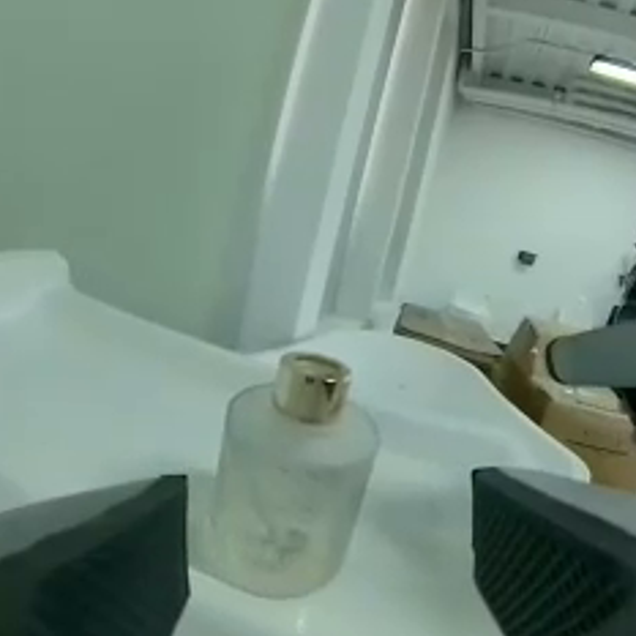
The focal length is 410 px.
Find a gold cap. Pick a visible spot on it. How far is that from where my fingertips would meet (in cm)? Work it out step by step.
Where the fingertips would meet: pixel (362, 468), depth ≈ 11.0 cm
Gold cap: pixel (309, 380), depth ≈ 15.7 cm
Ahead = object depth - fingertip depth = 15.7 - 11.0 = 4.7 cm
Right of the fingertips ≈ -1.7 cm
Down from the fingertips ≈ -1.4 cm
Distance = √(ahead² + right² + down²) = √(4.7² + (-1.7)² + (-1.4)²) = 5.2 cm
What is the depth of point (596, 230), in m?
4.10
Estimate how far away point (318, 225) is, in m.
1.24
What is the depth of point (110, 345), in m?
0.35
